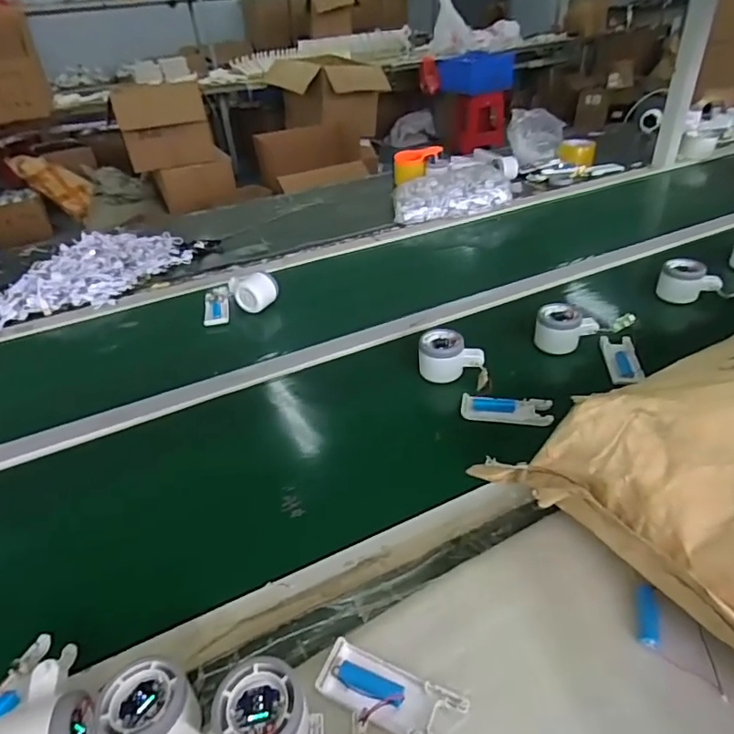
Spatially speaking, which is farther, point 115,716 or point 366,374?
point 366,374

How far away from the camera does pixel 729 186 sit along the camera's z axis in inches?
51.96

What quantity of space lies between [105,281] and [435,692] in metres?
0.885

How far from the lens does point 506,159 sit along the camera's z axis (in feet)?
4.396

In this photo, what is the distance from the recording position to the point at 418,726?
35.5cm

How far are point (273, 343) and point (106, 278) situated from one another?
348 millimetres

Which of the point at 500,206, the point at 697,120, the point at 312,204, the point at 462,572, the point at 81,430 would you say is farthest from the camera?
the point at 697,120

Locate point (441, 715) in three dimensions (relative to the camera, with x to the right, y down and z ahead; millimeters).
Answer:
(52, 243, 360)

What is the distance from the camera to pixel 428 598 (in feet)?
1.432

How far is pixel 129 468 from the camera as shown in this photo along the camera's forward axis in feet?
2.362

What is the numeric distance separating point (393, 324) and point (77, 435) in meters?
0.464

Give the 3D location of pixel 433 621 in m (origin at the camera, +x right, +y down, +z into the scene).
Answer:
(0.054, 0.206, 0.419)

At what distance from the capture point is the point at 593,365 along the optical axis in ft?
2.418

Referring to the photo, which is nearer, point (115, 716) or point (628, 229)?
point (115, 716)

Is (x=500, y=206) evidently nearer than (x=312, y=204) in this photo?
Yes

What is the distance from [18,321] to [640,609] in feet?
3.286

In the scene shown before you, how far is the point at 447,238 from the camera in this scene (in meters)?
1.165

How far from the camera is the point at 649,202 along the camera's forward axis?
4.436 feet

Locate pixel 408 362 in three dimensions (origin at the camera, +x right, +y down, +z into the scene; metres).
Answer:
(0.057, -0.006, 0.706)

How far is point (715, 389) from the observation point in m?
0.358

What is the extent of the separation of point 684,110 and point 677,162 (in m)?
0.169

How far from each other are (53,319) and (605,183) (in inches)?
50.09

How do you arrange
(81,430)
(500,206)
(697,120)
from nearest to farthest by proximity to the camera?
1. (81,430)
2. (500,206)
3. (697,120)
